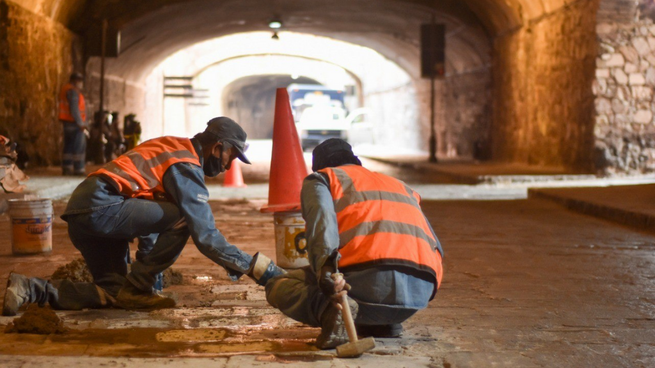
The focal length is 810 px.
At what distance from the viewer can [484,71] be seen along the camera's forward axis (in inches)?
799

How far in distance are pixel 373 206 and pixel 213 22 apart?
20219 mm

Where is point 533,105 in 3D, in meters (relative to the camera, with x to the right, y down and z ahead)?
(4.18, -1.59, 16.33)

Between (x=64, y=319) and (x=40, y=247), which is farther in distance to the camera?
(x=40, y=247)

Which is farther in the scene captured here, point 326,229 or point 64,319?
point 64,319

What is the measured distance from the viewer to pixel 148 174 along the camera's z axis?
13.7 ft

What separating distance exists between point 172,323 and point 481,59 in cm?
1752

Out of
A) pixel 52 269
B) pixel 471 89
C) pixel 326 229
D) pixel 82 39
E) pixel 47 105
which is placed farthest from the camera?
pixel 471 89

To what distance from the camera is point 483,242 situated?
23.5ft

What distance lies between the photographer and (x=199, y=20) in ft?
72.9

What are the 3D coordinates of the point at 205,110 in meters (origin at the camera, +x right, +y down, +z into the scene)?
(-5.94, -3.60, 39.28)

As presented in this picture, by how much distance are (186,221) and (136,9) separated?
51.4ft

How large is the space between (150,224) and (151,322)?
0.51m

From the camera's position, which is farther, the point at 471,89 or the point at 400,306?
the point at 471,89

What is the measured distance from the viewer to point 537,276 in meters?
5.54

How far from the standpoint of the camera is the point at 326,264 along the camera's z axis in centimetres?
333

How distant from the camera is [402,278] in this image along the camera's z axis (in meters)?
3.53

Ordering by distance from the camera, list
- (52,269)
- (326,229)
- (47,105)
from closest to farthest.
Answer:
(326,229) → (52,269) → (47,105)

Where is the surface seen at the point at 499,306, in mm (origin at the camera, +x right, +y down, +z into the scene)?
(977, 694, 4570)

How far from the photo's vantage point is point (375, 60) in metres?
33.3

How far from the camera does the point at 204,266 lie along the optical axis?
5.88 m

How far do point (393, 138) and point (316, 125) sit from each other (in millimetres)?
3288

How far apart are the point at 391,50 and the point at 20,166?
15671 millimetres
